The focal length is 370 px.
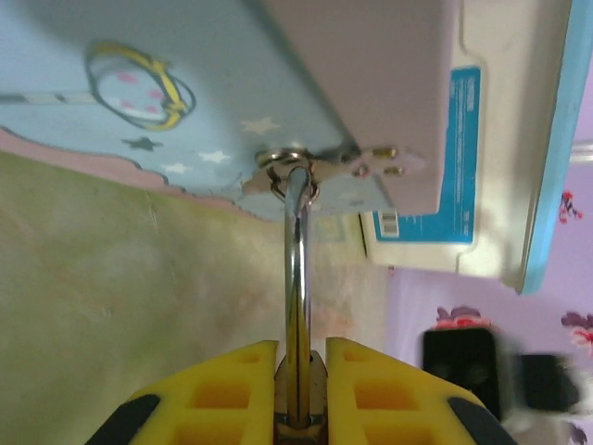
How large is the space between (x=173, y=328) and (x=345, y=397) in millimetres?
73

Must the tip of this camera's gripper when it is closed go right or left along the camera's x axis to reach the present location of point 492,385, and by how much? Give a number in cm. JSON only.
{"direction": "right", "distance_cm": 8.1}

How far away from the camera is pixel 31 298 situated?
77 mm

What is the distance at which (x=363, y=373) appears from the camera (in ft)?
0.24

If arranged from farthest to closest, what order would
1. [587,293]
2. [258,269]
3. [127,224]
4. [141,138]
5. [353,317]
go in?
[587,293]
[353,317]
[258,269]
[127,224]
[141,138]

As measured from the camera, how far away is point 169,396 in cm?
6.4

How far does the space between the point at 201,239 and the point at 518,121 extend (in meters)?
0.28

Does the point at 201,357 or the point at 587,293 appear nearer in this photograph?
the point at 201,357

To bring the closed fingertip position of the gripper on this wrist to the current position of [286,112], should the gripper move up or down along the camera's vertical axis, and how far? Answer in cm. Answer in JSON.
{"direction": "up", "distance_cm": 4.9}

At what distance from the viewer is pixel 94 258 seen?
9.1 centimetres

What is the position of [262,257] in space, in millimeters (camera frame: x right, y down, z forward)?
(-17, 17, 182)

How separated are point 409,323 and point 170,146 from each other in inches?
26.46

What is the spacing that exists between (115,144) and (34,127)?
0.045 feet

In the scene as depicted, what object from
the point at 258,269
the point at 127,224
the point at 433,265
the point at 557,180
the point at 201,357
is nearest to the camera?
the point at 127,224

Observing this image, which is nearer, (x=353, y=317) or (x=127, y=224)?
(x=127, y=224)

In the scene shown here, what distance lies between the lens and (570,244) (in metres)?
0.65

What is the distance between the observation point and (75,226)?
8.6 centimetres

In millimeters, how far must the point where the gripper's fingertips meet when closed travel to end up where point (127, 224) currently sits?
57

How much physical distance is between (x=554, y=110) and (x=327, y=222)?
7.32 inches

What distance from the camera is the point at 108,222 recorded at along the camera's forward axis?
9.6cm

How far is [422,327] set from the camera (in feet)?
2.17

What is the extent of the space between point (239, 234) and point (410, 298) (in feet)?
1.98

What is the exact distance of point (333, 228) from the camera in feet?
1.02

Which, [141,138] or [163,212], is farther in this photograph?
[163,212]

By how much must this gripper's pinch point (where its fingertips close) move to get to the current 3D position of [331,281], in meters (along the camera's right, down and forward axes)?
(0.027, 0.019, 0.205)

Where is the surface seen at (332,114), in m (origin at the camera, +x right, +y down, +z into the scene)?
(0.006, -0.019, 0.063)

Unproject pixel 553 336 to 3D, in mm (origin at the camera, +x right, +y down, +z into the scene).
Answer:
(424, 187, 593)
